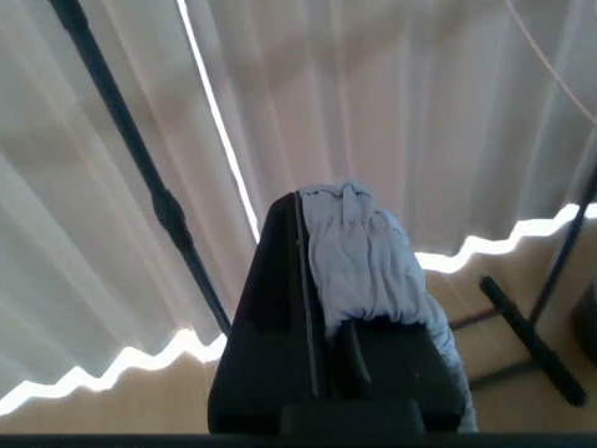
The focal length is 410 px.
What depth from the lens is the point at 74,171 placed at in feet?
2.46

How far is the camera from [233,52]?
0.69m

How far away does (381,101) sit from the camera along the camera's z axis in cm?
84.2

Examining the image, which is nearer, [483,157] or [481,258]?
[483,157]

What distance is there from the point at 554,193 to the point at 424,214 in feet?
1.42

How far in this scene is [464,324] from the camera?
117.4 cm

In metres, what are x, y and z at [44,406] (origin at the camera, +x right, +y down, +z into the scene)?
(-0.770, 0.551, 1.176)

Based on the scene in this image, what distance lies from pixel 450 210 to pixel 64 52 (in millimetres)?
980

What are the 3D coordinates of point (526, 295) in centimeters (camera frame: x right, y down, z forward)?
(66.3, 20.8, 121.0)

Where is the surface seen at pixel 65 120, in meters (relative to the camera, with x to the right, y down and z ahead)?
(-0.405, -0.181, 0.676)

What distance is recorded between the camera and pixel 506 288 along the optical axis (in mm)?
1233

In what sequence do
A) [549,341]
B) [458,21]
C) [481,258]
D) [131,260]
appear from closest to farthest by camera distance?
1. [458,21]
2. [131,260]
3. [549,341]
4. [481,258]

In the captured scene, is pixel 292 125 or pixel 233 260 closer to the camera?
pixel 292 125

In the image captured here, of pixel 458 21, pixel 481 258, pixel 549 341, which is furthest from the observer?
pixel 481 258

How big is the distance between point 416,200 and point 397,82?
0.37 m

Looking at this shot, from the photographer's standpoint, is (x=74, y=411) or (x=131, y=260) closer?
(x=131, y=260)

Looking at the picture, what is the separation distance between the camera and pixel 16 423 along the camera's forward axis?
1159 millimetres

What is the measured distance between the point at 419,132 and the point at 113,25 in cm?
65.5

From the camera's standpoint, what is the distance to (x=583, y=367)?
1053 mm

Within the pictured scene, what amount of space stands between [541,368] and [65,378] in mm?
1323

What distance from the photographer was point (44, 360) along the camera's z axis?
107.2cm

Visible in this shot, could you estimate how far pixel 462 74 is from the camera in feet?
2.83

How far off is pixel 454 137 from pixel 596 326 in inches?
22.48
